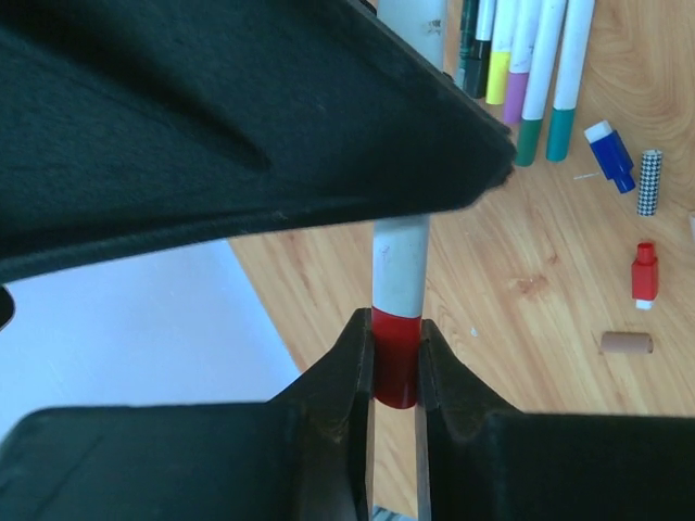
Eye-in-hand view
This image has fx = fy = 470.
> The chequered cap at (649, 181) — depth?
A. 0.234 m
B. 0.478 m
A
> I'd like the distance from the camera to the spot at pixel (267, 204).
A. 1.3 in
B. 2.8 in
B
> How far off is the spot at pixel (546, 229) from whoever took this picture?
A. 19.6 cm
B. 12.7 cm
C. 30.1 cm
C
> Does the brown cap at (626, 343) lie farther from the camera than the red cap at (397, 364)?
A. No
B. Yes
B
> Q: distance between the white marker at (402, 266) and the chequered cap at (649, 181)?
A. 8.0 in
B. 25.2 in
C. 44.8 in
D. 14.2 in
A
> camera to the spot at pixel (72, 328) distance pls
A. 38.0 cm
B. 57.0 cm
B
